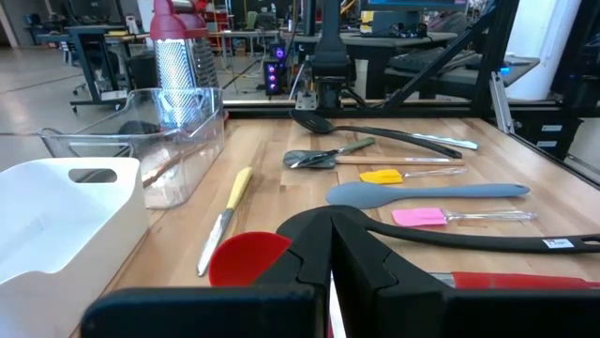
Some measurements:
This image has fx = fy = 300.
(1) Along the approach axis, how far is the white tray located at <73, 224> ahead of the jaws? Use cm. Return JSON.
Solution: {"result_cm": 16.9}
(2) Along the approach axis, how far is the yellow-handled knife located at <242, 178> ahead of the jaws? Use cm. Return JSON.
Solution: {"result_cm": 22.4}
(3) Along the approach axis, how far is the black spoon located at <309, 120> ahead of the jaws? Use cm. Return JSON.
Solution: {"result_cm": 38.4}
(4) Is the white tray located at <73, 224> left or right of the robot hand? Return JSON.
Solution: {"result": "left"}
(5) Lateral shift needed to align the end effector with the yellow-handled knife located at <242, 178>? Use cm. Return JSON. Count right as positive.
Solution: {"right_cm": -7.9}
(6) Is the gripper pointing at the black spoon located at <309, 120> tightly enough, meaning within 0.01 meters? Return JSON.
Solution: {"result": false}
